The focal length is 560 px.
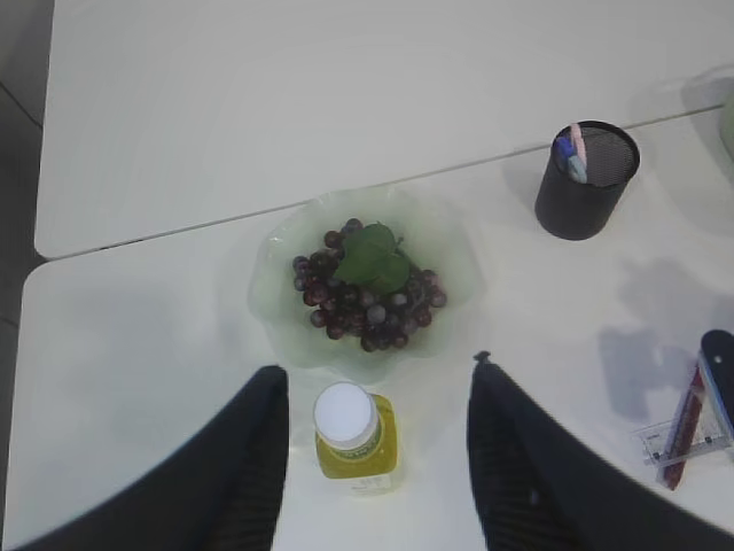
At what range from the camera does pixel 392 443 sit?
41.4 centimetres

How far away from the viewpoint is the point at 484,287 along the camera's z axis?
1.992 ft

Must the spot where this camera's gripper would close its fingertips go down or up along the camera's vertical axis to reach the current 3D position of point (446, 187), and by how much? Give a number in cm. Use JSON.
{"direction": "up", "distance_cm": 11.5}

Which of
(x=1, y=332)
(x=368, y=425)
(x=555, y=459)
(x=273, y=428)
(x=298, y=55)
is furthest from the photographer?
(x=1, y=332)

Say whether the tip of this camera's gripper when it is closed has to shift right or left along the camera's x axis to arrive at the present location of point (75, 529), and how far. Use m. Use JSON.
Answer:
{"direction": "left", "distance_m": 0.036}

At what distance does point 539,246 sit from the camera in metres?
0.625

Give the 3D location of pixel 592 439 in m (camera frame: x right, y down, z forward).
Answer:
(0.207, 0.168, 0.525)

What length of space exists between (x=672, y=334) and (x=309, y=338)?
362 mm

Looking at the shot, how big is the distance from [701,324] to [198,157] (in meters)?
0.605

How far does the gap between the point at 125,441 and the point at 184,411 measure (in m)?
0.062

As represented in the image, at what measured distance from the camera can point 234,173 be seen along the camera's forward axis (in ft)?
2.337

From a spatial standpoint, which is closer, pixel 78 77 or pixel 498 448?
pixel 498 448

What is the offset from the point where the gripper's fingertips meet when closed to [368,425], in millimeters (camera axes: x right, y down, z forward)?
(-2, 74, 235)

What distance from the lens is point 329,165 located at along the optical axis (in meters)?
0.704

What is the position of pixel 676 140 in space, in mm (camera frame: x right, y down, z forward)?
(365, -138, 674)

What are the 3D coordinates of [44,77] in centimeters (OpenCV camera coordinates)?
(-67.0, -37.2, 117.8)

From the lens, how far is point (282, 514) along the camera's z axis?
52.0 centimetres

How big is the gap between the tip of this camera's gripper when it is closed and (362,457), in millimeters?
289

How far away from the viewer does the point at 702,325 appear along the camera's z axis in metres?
0.566

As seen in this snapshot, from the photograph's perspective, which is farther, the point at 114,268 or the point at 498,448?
the point at 114,268

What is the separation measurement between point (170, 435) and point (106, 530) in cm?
54.6

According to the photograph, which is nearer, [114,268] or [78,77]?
[114,268]

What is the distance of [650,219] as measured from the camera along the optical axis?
2.057 ft

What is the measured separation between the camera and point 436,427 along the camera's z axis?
543 millimetres

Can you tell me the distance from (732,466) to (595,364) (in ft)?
0.455

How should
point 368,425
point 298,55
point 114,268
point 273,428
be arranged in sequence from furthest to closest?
point 298,55
point 114,268
point 368,425
point 273,428

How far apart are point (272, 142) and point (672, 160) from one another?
1.587ft
